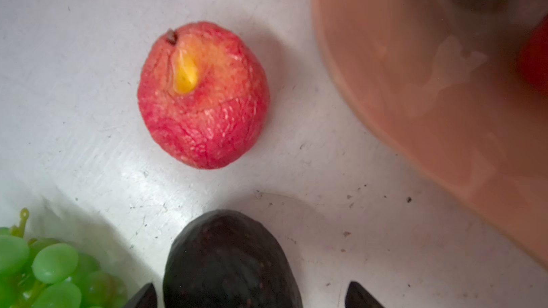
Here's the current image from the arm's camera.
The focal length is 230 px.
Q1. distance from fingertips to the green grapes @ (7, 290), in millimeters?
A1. about 116 mm

